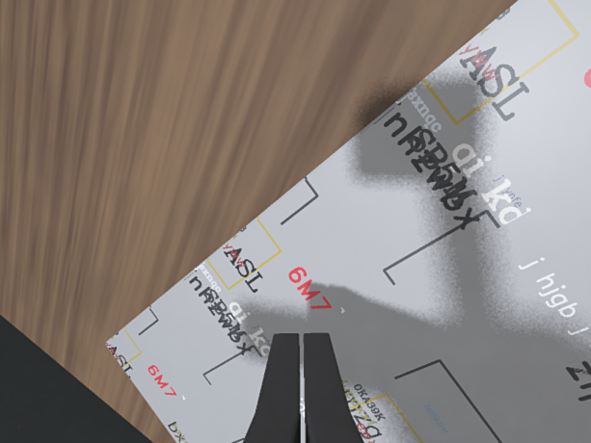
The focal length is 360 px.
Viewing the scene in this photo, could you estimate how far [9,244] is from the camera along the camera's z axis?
0.243m

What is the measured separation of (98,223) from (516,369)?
8.10 inches

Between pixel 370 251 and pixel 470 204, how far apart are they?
34 millimetres

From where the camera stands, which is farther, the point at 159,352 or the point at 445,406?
the point at 159,352

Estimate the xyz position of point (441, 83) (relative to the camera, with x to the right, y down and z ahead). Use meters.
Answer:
(0.040, -0.038, 0.100)

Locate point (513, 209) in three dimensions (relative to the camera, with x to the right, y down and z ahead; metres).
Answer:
(0.061, -0.003, 0.101)

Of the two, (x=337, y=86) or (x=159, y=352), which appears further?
(x=159, y=352)

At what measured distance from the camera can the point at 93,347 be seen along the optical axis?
237 millimetres

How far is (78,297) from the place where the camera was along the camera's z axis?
0.750 ft

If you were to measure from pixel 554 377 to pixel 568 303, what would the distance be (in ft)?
0.082

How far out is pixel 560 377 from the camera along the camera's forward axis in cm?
10.8

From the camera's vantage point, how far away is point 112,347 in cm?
19.2

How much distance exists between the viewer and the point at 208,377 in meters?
0.169

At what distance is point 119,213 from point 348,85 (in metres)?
0.138

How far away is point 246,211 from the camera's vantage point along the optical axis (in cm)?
16.2

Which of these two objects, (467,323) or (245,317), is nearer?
(467,323)

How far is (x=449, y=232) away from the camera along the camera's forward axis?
0.110 m
